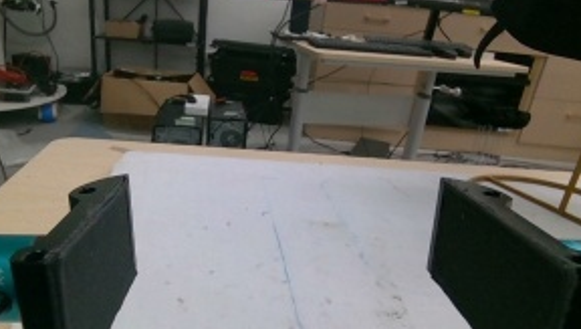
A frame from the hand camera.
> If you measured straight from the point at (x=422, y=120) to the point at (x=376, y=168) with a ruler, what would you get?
The distance is about 1.748 m.
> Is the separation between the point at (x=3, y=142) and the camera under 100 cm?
no
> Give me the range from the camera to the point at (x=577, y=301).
0.071 m from the camera.
